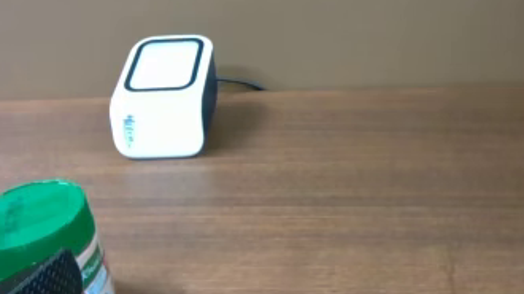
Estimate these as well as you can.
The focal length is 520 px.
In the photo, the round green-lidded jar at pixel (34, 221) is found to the left of the gripper.
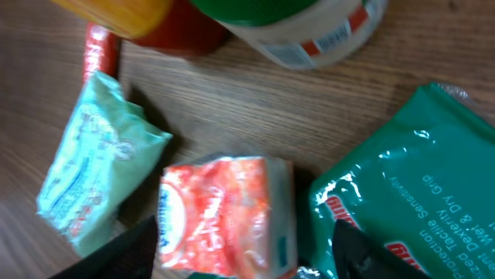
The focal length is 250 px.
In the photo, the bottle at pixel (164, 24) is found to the left of the gripper.
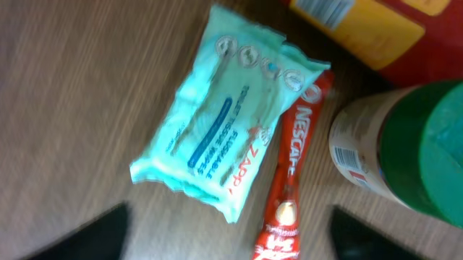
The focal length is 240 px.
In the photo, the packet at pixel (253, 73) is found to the right of the gripper.
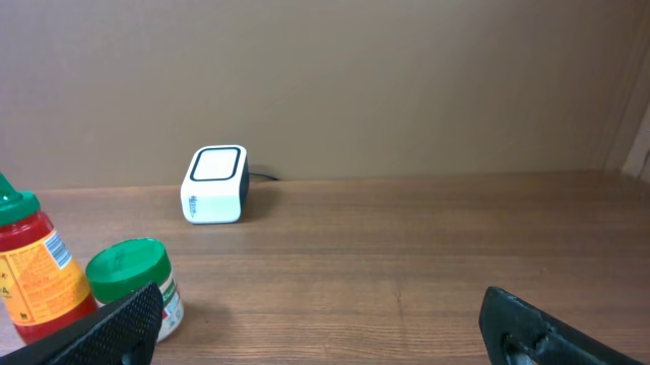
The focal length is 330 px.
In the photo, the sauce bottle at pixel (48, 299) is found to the left of the gripper.
